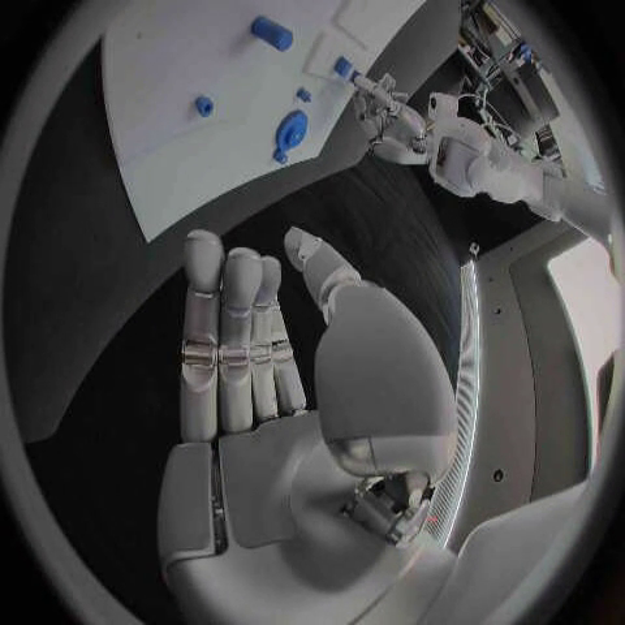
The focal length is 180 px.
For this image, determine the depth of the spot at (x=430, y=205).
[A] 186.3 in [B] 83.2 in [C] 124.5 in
[B]

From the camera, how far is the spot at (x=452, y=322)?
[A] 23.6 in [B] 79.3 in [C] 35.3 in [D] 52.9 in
[D]

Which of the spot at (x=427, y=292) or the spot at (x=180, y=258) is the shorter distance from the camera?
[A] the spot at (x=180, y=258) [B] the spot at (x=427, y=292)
[A]

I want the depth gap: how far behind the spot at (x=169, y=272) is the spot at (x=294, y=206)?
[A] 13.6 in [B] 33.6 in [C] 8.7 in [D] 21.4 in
[D]

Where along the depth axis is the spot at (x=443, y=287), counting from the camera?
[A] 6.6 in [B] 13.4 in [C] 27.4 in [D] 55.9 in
[D]

